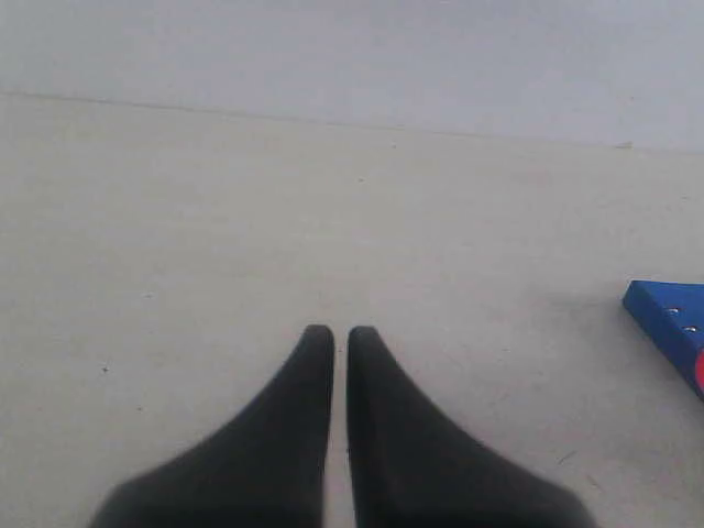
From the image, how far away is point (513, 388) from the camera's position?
0.342 meters

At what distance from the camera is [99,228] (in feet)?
1.464

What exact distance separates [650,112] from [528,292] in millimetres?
378

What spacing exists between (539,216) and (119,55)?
498mm

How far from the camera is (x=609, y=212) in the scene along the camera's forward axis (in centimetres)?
54.1

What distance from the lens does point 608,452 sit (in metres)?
0.309

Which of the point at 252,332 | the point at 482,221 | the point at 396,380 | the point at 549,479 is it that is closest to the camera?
the point at 396,380

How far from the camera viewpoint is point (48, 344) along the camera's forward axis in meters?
0.340

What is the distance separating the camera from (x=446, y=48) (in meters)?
0.619

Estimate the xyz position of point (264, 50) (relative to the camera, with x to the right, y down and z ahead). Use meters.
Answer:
(-0.097, -0.217, 0.623)

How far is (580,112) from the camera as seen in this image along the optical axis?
0.662m

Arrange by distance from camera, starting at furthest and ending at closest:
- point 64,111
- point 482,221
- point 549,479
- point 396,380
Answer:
point 64,111 > point 482,221 > point 549,479 > point 396,380

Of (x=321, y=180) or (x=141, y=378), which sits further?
(x=321, y=180)

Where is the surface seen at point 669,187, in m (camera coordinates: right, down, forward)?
(0.350, -0.057, 0.599)

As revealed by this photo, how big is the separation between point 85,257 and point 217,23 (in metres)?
0.323

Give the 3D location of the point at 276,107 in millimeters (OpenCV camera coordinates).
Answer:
(-89, -162, 662)

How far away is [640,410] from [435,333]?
5.20 inches

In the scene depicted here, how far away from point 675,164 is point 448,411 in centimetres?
50.4

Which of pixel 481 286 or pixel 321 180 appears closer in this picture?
pixel 481 286

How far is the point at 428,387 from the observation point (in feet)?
1.102

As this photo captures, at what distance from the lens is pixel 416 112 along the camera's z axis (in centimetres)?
66.4

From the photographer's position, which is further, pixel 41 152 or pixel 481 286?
pixel 41 152

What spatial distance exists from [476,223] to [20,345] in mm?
370
